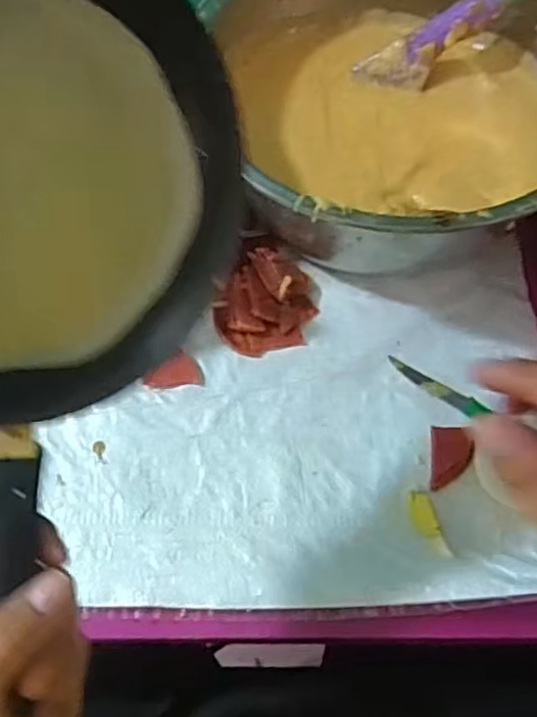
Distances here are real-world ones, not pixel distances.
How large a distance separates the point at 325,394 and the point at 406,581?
0.466 ft

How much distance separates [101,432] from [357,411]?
18.7 cm

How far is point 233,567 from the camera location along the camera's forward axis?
1.510ft

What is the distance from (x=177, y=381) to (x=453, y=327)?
211 mm

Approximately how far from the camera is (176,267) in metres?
0.35

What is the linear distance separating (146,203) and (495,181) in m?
0.32

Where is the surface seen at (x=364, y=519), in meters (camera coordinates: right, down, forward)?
(0.063, 0.107, 0.477)

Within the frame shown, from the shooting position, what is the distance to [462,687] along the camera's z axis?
0.46m

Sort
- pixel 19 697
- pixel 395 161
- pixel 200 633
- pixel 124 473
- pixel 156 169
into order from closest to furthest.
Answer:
pixel 19 697, pixel 156 169, pixel 200 633, pixel 124 473, pixel 395 161

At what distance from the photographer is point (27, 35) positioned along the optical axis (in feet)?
0.99

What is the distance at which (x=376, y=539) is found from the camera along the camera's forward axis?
470mm

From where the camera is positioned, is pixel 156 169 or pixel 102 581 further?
pixel 102 581

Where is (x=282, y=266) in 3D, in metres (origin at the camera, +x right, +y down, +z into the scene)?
(0.009, -0.072, 0.558)

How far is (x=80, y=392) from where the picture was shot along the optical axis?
0.33 m

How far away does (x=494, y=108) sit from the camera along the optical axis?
59.7cm

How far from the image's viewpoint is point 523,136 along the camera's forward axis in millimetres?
576

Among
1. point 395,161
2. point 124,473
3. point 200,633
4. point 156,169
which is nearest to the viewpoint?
point 156,169

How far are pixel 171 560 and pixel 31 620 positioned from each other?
0.18 m

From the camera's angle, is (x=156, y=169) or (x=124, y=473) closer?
(x=156, y=169)

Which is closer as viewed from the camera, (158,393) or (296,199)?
(296,199)

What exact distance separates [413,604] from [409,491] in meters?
0.08

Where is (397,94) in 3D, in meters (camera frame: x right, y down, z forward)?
(0.106, -0.220, 0.607)

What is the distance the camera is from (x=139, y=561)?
0.46m
